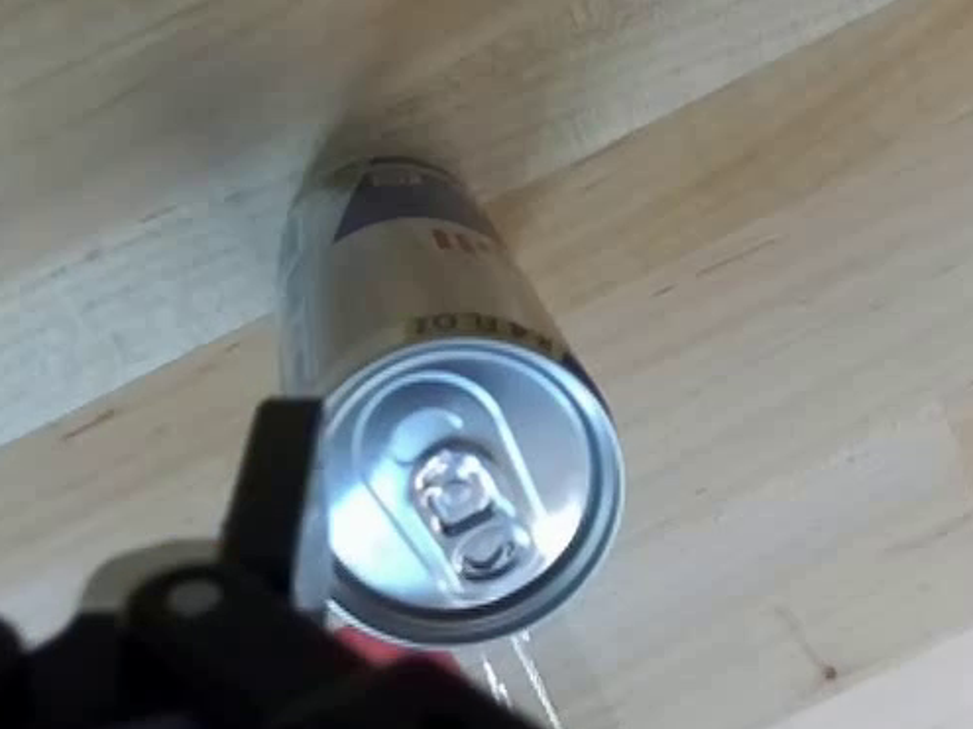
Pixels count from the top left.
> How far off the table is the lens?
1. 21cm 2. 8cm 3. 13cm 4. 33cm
4. 33cm
